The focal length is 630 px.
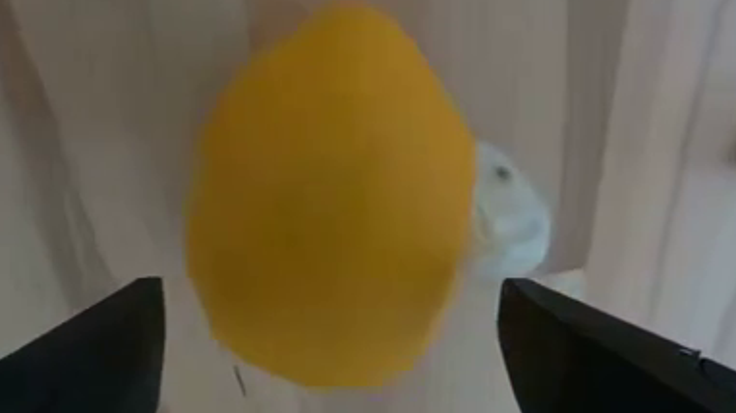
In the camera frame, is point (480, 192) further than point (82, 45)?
Yes

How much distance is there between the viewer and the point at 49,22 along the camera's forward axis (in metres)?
0.118

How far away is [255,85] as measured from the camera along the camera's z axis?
0.116m

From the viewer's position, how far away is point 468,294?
7.40 inches

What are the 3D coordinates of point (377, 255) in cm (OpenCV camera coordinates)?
(0.1, 0.9, 11.0)

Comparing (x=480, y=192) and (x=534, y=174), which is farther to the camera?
(x=534, y=174)

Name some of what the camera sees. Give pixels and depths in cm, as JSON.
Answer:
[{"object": "yellow-orange lemon", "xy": [331, 193], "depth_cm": 10.7}]

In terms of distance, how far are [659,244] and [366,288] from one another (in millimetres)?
127

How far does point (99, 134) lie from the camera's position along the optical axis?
0.131 metres

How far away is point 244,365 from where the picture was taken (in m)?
0.176

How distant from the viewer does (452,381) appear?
0.204 metres

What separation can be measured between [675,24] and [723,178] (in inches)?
2.20

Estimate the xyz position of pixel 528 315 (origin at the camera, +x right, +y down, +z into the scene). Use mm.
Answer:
(24, 17, 100)

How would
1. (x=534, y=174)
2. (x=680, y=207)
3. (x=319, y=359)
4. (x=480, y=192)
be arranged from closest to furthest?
(x=319, y=359) → (x=480, y=192) → (x=534, y=174) → (x=680, y=207)

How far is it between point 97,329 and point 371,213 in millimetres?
49

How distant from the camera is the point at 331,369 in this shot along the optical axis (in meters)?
0.118

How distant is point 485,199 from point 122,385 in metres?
0.090

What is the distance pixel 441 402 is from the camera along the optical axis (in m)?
0.207
